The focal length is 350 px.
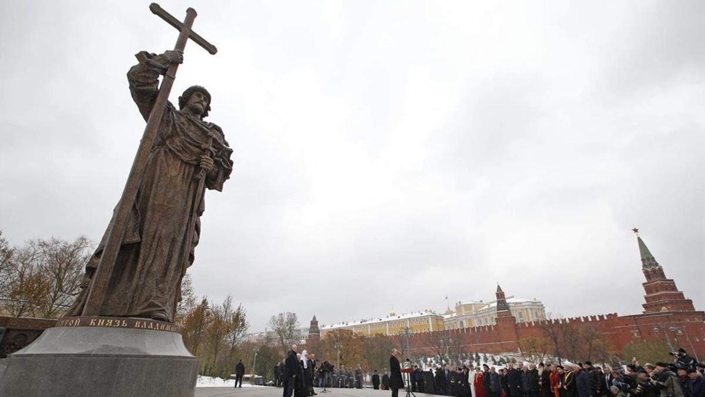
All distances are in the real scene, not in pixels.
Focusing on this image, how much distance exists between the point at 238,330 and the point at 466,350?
178 feet

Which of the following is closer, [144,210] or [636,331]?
[144,210]

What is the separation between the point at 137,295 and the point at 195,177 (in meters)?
1.59

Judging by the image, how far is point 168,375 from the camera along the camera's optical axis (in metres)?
3.09

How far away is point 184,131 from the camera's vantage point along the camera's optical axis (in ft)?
15.5

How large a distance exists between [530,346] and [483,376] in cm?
5290

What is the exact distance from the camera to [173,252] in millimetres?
4145

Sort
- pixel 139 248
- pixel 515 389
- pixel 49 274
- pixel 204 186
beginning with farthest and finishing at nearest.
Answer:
pixel 49 274
pixel 515 389
pixel 204 186
pixel 139 248

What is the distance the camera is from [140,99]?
14.2 feet

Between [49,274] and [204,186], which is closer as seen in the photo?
[204,186]

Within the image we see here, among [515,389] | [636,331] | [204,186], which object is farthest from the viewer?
[636,331]

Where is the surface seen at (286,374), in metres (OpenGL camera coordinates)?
(-1.71, -4.59, -9.14)

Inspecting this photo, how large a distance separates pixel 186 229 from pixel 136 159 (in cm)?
109

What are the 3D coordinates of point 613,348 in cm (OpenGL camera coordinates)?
(4379, -2512, -5869)

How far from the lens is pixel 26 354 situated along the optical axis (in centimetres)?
282

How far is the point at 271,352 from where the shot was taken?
4159 cm

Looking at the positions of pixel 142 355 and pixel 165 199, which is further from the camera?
pixel 165 199

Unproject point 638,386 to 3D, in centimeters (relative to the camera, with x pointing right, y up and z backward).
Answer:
(804, -529, -984)

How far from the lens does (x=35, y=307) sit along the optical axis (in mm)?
24859

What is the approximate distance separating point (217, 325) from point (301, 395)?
25912 mm

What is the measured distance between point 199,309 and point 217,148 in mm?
30452

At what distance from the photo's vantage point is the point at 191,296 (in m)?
32.1

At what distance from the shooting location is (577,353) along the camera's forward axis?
55.4 m
